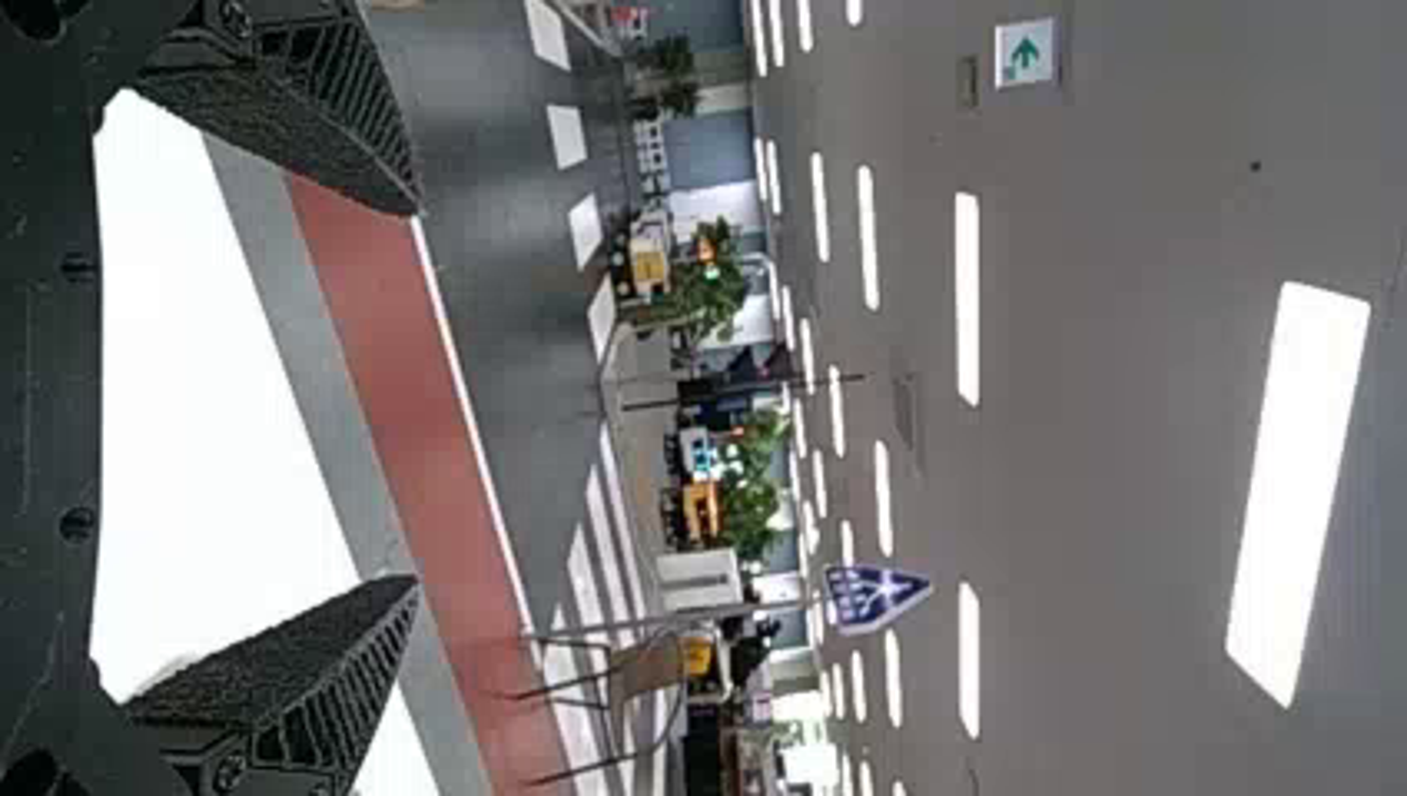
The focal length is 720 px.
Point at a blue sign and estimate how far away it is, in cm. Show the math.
Pixel: (877, 592)
Opposite edges: (836, 602), (931, 592)
Span in pixels = √((931 − 836)² + (602 − 592)²) = 96 px
True span ≈ 45.4 cm
Distance from the camera = focal length × true span / span in pixels = 720 × 45.4 / 96 = 340.5 cm
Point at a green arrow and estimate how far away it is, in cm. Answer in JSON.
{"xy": [1027, 54], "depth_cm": 282.1}
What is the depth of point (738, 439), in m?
12.19
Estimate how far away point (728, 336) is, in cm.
942.1
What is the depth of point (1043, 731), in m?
4.00
